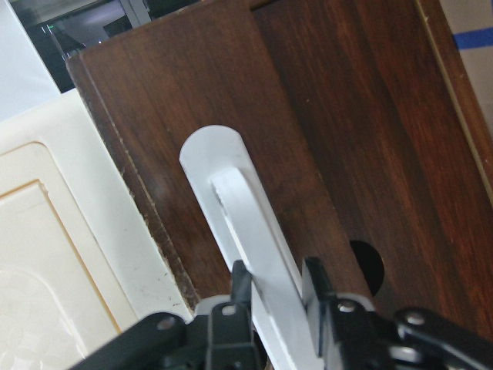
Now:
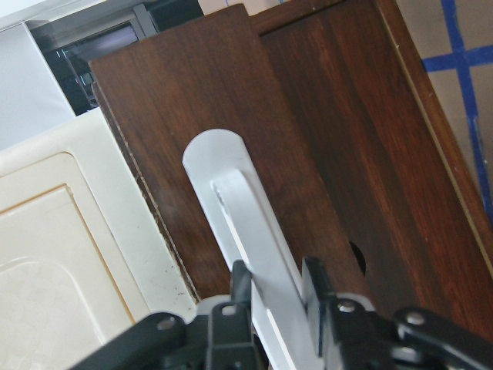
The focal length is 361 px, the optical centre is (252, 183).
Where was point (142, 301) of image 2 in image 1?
[131, 312]
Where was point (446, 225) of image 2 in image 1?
[474, 224]
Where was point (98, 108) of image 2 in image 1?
[76, 89]
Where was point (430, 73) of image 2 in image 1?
[462, 51]
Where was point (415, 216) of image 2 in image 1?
[440, 214]
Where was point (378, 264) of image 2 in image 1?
[398, 268]
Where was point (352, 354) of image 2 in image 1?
on the gripper
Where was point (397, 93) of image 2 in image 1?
[424, 74]
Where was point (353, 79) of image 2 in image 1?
[375, 56]
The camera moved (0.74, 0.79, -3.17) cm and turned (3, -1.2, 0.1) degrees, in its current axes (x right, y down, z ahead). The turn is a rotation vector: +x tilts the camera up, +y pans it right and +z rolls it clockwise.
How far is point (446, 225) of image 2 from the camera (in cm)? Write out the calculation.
Same point in image 1: (474, 224)
Lens distortion: small
With the camera's turn undone = (474, 224) rotated by (-3, 1.2, -0.1) degrees = (486, 244)
Shift in x = 486 - 446 = 40 px
Pixels from centre = 486 - 252 = 234 px
Depth = (focal length * move right - pixels from centre * move ahead) / shift = (361 * 0.74 - 234 * (-3.17)) / 40 = (267.14 - (-741.78)) / 40 = 1008.92 / 40 = 25.2 cm
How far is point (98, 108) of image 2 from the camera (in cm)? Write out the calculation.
Same point in image 1: (76, 89)
Lens distortion: small
With the camera's turn undone = (76, 89) rotated by (-3, 1.2, -0.1) degrees = (87, 110)
Shift in x = 87 - 98 = -11 px
Pixels from centre = 87 - 252 = -165 px
Depth = (focal length * move right - pixels from centre * move ahead) / shift = (361 * 0.74 - (-165) * (-3.17)) / (-11) = (267.14 - 523.05) / (-11) = -255.91 / (-11) = 23.3 cm
